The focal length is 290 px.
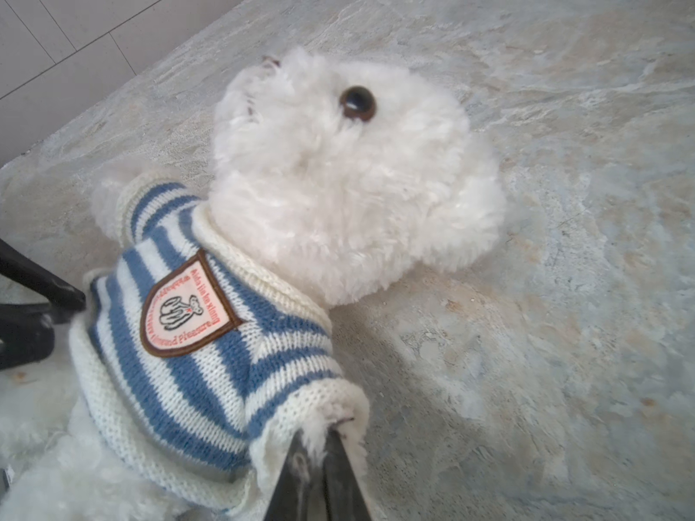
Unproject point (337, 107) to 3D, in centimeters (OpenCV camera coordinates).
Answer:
(-0.5, -5.9, 12.6)

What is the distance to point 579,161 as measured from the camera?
241mm

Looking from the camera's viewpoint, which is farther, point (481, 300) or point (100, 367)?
point (481, 300)

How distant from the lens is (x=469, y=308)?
0.188 metres

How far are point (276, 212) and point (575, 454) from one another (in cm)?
17.1

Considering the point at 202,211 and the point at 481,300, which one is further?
the point at 481,300

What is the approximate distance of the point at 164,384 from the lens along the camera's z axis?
9.7 centimetres

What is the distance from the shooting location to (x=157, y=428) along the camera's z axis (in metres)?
0.093

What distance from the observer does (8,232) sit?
28.4 centimetres

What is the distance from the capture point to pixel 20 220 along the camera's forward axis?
0.958 feet

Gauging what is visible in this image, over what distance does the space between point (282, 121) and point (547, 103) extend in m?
0.260

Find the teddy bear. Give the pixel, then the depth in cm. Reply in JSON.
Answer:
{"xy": [355, 180], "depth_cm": 12.6}

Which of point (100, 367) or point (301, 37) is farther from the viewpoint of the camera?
point (301, 37)

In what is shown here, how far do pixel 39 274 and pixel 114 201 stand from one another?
5.1cm

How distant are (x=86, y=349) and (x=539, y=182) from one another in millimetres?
287

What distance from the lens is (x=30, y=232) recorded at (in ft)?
0.919

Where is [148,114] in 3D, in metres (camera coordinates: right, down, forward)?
(-0.272, -0.185, 0.378)

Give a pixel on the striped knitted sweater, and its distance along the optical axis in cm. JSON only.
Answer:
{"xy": [187, 374], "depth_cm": 9.8}

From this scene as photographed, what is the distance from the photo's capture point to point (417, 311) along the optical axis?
190 mm
